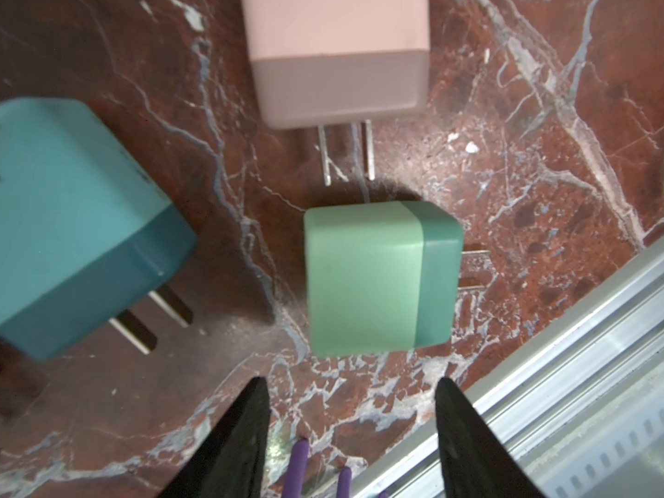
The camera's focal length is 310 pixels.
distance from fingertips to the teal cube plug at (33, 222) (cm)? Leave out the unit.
8.8

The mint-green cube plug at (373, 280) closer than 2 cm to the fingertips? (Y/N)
N

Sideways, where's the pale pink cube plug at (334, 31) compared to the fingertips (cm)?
left: 0.3

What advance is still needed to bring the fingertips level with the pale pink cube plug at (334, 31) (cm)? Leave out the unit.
1.6

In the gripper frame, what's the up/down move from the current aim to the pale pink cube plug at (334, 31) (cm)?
up: 9.2

